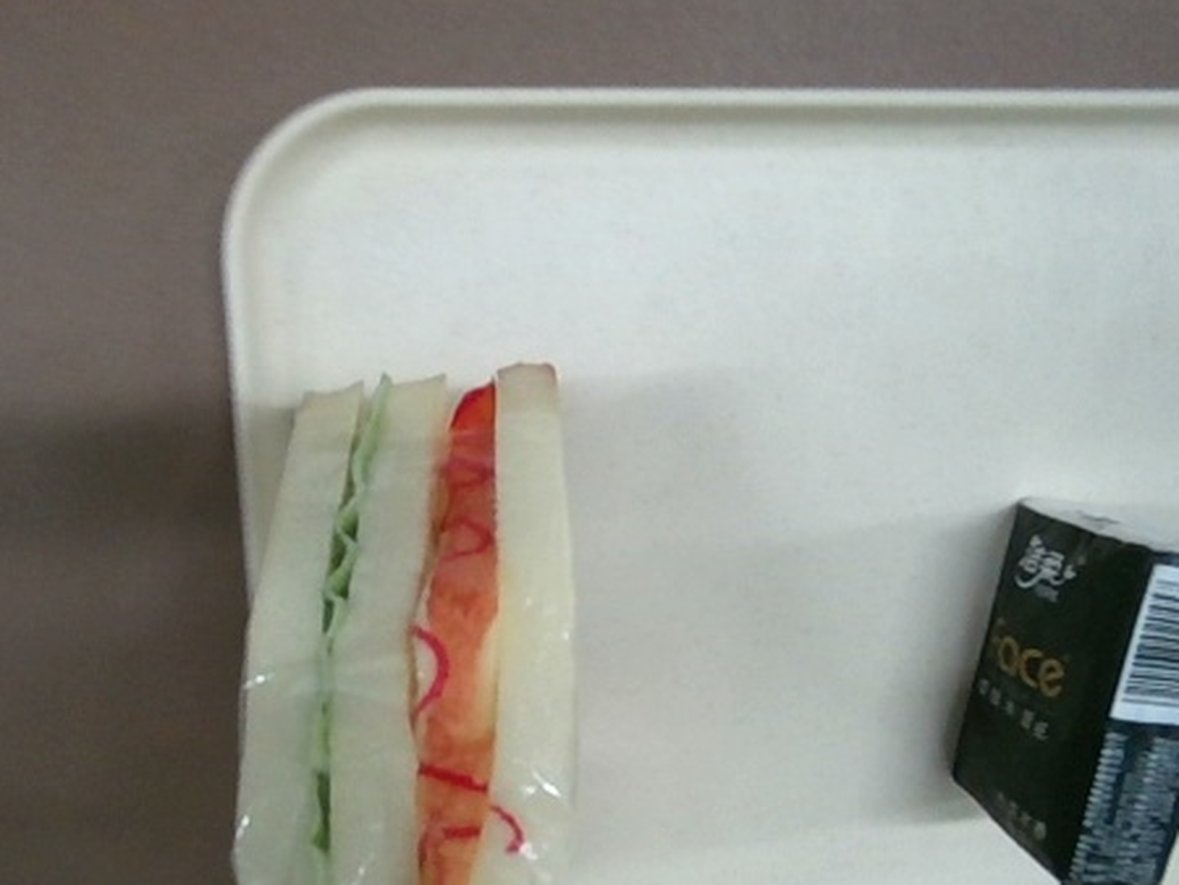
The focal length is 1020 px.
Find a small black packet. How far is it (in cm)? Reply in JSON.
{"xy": [1117, 619], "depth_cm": 20.2}
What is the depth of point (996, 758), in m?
0.24
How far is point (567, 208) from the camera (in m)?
0.23
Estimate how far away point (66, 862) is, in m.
0.26
